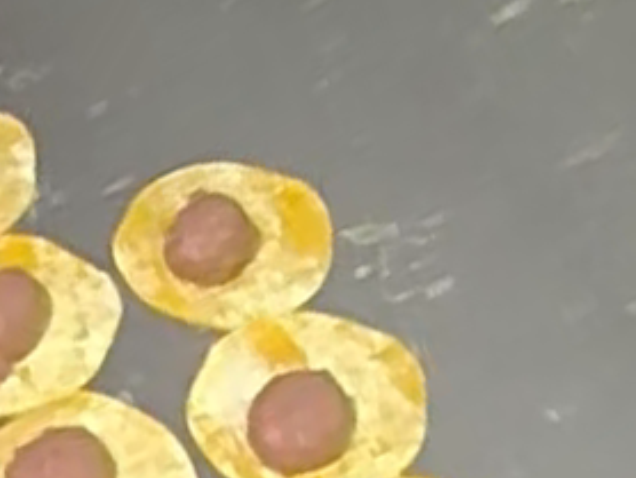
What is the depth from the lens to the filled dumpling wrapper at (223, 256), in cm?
64.7
